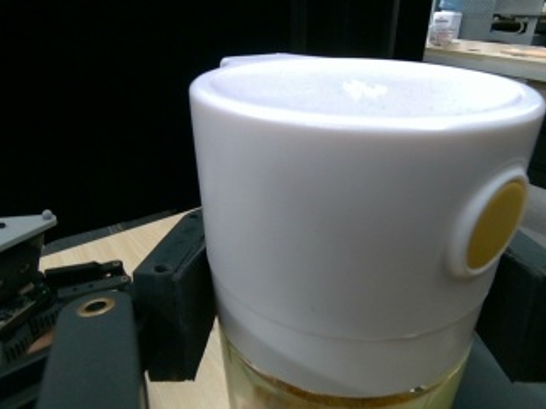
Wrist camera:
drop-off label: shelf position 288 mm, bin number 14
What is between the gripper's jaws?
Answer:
A container with a white top and a clear, yellowish lower part is between the jaws.
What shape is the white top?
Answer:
It is round, like a short, wide cylinder.
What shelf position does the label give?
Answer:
The label gives a shelf position of 288 mm.
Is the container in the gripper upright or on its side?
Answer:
Upright
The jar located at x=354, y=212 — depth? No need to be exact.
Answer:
2 inches.
